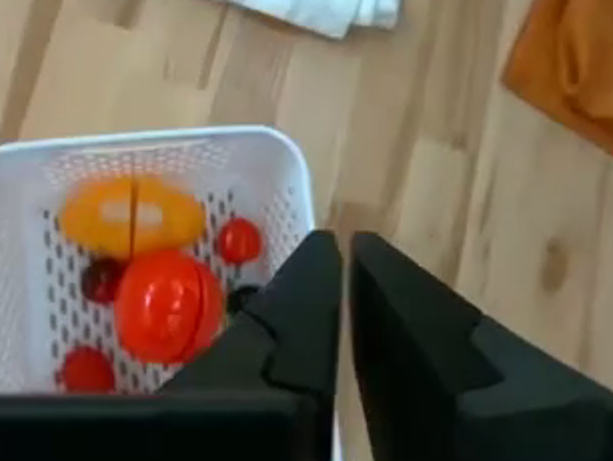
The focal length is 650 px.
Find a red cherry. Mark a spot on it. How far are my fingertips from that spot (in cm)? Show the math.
Where the fingertips would meet: pixel (355, 265), depth ≈ 11.0 cm
Red cherry: pixel (87, 367), depth ≈ 32.6 cm
Forward = object depth - fingertip depth = 32.6 - 11.0 = 21.6 cm
Right of the fingertips ≈ -11.5 cm
Down from the fingertips ≈ 9.0 cm
Distance = √(forward² + right² + down²) = √(21.6² + (-11.5)² + 9.0²) = 26.1 cm
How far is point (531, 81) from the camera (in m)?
0.42
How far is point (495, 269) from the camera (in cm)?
40.1
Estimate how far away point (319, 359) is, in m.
0.06
